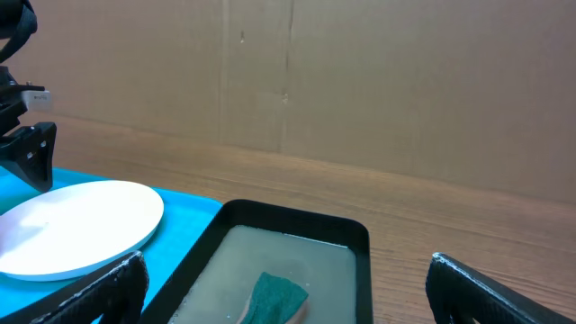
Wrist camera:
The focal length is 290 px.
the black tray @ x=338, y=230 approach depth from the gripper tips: 23.4 centimeters
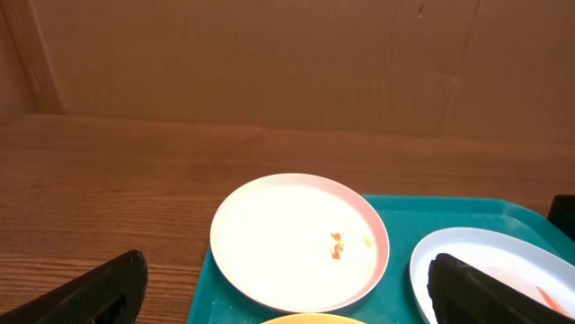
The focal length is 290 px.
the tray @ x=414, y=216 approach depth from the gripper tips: 24.3 centimeters
